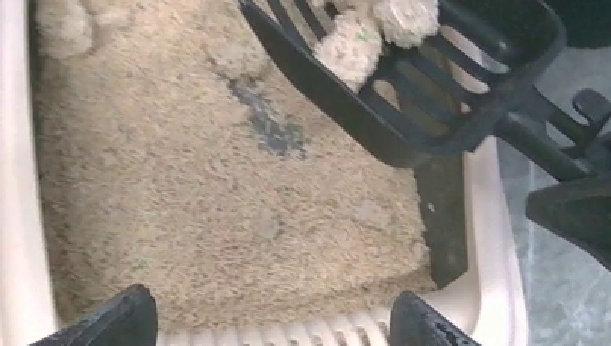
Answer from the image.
Input: how far is point x=423, y=128 from point x=293, y=281 in real life
Use mm. No need to be exact. Use a full sentence.
Output: The straight-line distance between point x=293, y=281 and point x=423, y=128 is 165 mm.
Input: how far is point x=6, y=342 from point x=287, y=336 in real life
Use mm. No need to be exact. Use a full sentence.
Output: The straight-line distance between point x=287, y=336 and point x=6, y=342 is 129 mm.
Input: how far is point x=452, y=122 from point x=426, y=117 in real life
Use mm. No need to be exact. Use a full sentence.
Output: The straight-line distance between point x=426, y=117 and point x=452, y=122 is 10 mm.
